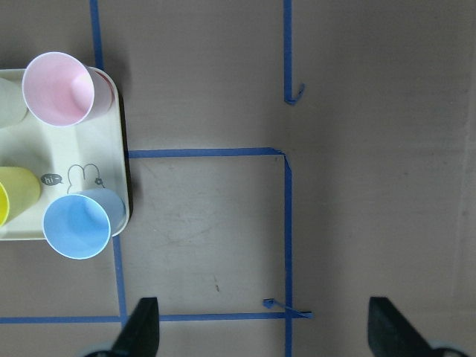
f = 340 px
Q: Turning the photo 90 degrees so its right edge becomes the bottom, would the pale blue cup at pixel (x=82, y=219) be above or below the gripper?
A: above
Q: In image coordinates where y increases downward, which object has the bigger y value: the pale blue cup at pixel (x=82, y=219) or the pink cup at pixel (x=65, y=93)?
A: the pale blue cup
